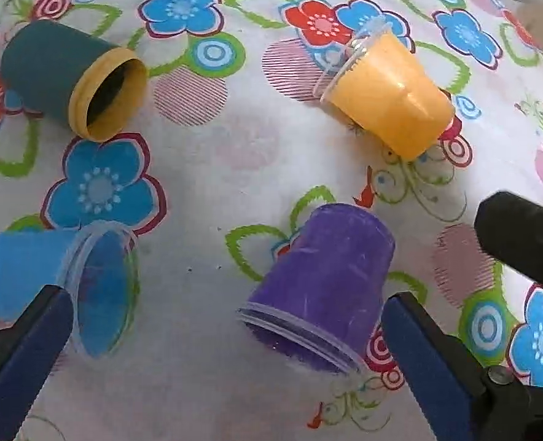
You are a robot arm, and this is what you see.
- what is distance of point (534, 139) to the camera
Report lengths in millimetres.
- 289 mm
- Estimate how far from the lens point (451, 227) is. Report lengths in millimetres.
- 252 mm
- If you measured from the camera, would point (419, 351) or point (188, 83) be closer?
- point (419, 351)
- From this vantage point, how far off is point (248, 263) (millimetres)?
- 229 mm
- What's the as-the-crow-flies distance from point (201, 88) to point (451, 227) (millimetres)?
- 211 mm
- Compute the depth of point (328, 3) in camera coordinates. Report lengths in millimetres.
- 310 mm
